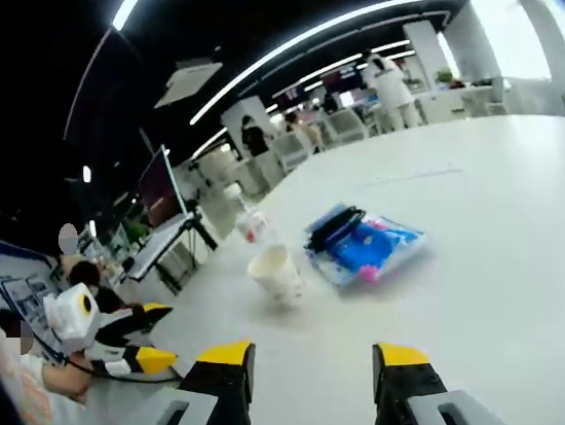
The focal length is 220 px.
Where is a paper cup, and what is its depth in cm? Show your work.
Position in the image: (273, 261)
Edges: (261, 253), (301, 297)
Size in pixels = √((301 − 261)² + (297 − 253)²) = 59 px
Real size ≈ 9.0 cm
Depth = focal length × real size / size in pixels = 220 × 9.0 / 59 = 33.6 cm
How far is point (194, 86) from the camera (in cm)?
242.8
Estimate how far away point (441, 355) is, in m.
0.167
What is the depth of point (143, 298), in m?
1.232
